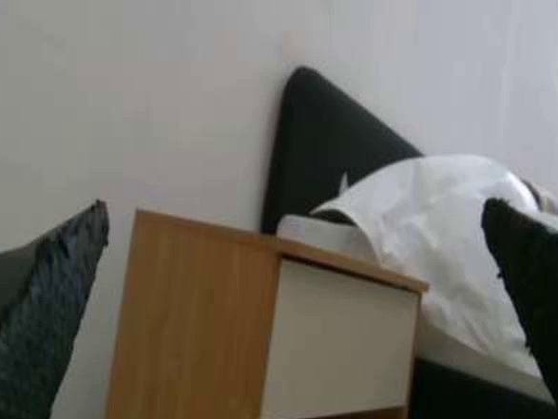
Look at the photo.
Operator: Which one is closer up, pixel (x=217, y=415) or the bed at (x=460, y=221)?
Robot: pixel (x=217, y=415)
